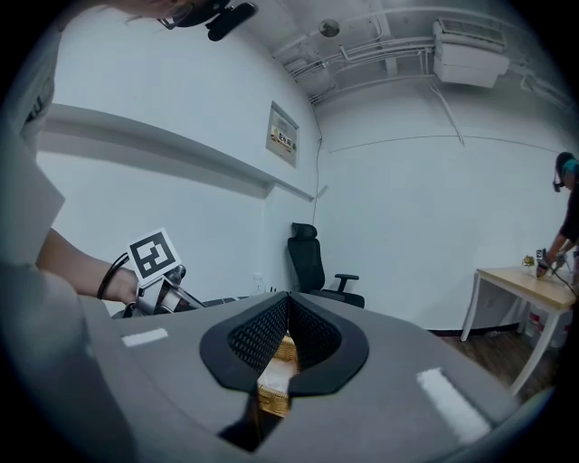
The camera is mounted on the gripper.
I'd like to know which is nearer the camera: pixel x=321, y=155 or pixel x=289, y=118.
Pixel x=289, y=118.
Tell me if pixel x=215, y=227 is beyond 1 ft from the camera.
Yes.
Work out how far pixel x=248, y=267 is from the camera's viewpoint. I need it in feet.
3.3 ft.
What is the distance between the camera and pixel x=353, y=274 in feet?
4.4 ft.
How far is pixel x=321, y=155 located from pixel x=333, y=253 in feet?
4.1 ft.
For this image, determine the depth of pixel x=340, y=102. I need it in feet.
4.8 ft.
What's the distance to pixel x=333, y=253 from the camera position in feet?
4.9 ft.
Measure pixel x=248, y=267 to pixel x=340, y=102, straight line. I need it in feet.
7.8 ft.
